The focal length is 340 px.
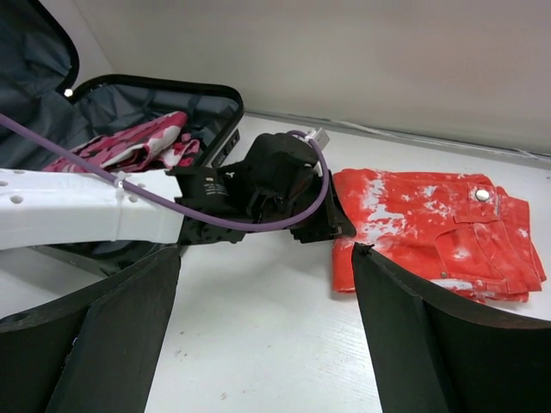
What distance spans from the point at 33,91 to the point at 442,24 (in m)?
0.742

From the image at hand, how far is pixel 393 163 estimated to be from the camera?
641 mm

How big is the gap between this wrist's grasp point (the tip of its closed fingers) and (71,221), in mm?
203

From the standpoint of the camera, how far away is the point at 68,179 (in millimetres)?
288

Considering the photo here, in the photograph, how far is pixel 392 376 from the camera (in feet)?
0.330

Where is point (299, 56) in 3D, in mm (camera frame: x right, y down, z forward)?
(43, -302, 669)

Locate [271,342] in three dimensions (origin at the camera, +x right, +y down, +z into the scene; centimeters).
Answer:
(-0.8, 18.0, 46.0)

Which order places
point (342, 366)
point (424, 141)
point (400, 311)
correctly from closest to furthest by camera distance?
1. point (400, 311)
2. point (342, 366)
3. point (424, 141)

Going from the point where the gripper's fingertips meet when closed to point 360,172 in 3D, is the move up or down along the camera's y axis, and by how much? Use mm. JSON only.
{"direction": "up", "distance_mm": 81}

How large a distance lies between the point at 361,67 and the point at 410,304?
25.07 inches

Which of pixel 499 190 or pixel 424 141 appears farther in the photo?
pixel 424 141

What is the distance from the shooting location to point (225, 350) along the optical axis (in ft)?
1.512

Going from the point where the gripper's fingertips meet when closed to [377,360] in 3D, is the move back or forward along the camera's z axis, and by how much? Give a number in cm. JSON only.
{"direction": "back", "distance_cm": 3.4}

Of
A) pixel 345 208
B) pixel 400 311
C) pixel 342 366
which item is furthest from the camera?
pixel 345 208

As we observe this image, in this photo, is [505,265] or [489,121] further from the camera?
[489,121]

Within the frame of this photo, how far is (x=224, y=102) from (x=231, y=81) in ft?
0.475

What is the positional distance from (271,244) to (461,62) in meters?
0.440

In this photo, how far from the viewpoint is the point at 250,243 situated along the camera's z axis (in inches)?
22.30

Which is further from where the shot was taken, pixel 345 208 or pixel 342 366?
pixel 345 208

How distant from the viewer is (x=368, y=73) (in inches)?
25.27

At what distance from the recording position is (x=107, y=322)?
8.8 cm

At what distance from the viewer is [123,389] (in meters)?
0.096

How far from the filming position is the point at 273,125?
76.3 cm

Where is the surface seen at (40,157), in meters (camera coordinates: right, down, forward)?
(-0.474, -0.102, 0.672)

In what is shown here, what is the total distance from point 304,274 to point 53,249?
376 millimetres

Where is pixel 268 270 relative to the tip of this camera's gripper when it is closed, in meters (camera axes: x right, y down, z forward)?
(-0.009, 0.076, 0.381)

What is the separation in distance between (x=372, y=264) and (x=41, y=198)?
9.97 inches
